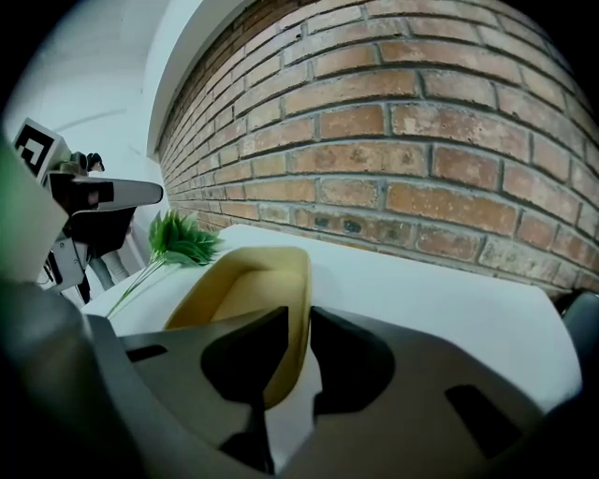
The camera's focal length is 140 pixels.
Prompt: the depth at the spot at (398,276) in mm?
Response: 173

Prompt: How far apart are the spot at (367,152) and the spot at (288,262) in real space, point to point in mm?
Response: 198

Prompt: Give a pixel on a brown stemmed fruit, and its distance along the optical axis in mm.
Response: No brown stemmed fruit in view

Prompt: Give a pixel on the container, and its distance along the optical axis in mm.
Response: (248,300), 154 mm

